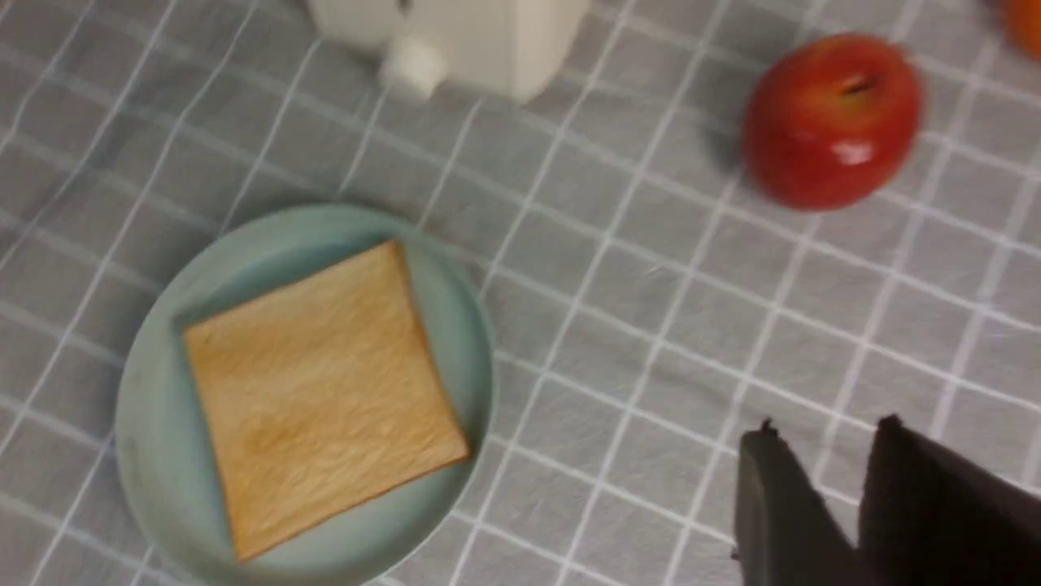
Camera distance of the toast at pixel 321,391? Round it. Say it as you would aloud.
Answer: Thirty-five centimetres
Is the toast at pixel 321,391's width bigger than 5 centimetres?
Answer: Yep
